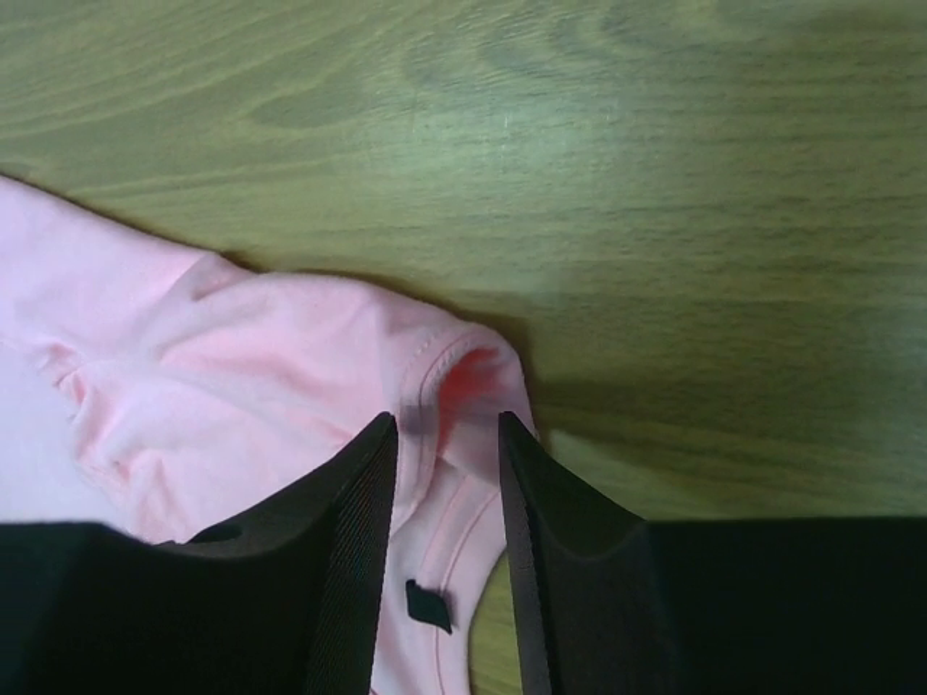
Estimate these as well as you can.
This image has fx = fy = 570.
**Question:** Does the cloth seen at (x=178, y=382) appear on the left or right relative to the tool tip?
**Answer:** Hmm, left.

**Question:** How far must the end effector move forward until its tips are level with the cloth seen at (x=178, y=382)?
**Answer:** About 2.1 inches.

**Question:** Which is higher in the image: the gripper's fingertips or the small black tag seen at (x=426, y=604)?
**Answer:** The gripper's fingertips are higher in the image.

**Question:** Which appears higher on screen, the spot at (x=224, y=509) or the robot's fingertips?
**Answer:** In the image, the robot's fingertips appear higher than the spot at (x=224, y=509).

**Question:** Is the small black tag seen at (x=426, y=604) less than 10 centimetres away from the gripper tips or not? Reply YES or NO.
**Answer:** YES

